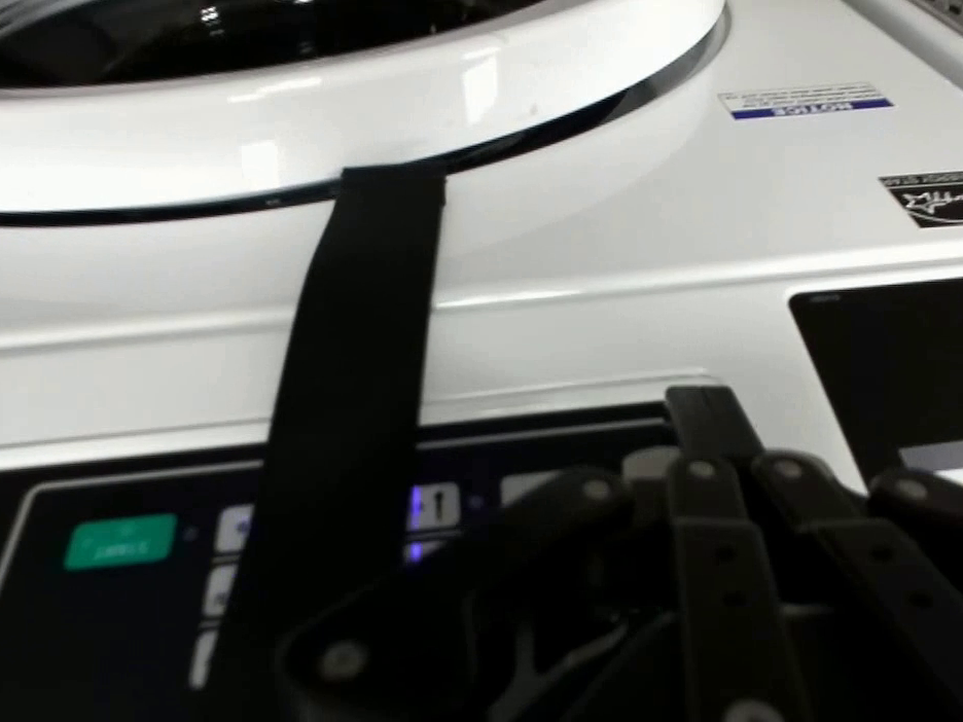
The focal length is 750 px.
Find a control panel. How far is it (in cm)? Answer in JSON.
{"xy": [117, 632], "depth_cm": 16.5}
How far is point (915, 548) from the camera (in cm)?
9.8
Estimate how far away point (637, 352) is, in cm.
21.5
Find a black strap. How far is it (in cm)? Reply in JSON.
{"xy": [349, 315], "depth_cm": 21.9}
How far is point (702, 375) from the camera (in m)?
0.209
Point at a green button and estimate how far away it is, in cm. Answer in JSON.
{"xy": [117, 541], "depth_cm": 17.8}
